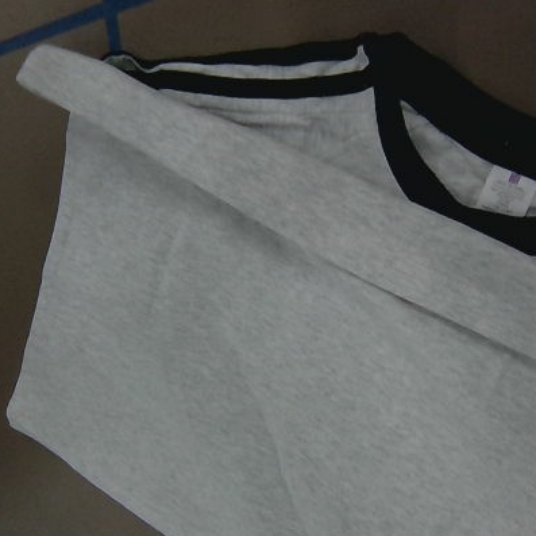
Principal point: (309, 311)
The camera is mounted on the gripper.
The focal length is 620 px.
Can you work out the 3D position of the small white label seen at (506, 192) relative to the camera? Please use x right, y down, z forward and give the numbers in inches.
(4.1, -2.5, 13.1)

